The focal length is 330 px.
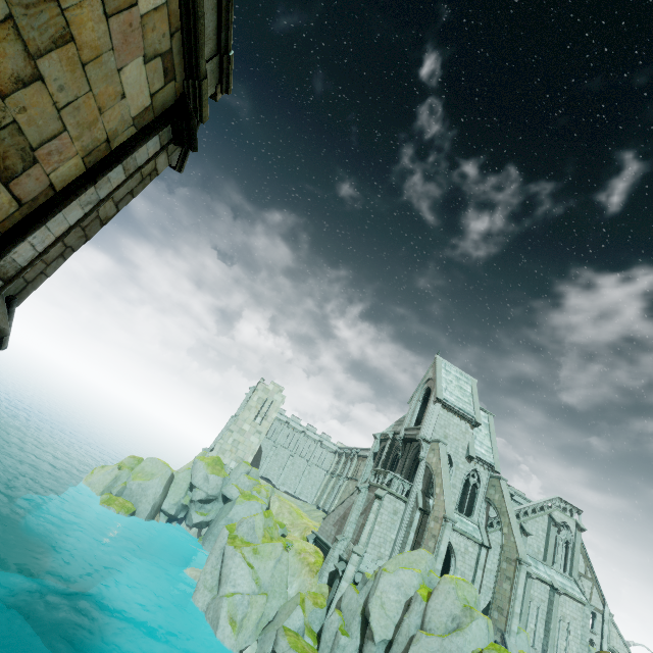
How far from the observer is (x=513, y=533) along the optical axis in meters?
26.1

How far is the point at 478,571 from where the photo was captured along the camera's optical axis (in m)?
27.1

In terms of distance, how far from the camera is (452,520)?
23641 mm

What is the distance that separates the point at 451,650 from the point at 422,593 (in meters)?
3.23

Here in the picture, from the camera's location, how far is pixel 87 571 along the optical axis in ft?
90.7

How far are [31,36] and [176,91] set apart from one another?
111 inches

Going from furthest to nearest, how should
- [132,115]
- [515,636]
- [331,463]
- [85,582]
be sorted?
[331,463]
[85,582]
[515,636]
[132,115]

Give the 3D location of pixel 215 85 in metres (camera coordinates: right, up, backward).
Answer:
(-2.39, 5.22, -7.06)

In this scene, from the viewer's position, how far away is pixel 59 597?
2252cm

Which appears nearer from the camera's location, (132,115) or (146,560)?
(132,115)

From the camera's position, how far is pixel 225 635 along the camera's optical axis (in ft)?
70.9

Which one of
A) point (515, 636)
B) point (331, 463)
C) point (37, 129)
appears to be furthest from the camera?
point (331, 463)

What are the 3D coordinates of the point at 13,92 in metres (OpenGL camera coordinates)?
(-3.57, 2.68, -3.73)

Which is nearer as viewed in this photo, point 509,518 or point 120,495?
point 509,518

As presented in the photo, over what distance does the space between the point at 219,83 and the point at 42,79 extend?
4.08 meters

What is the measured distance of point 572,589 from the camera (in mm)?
30125

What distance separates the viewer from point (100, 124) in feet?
16.5

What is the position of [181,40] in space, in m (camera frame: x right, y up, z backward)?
(-2.46, 4.84, -5.52)

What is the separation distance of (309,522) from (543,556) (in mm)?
25694

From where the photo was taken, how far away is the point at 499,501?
94.9 ft

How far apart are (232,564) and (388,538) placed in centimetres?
1250

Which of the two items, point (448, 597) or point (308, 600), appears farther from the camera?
point (308, 600)

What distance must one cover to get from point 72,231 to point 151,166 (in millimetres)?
2118
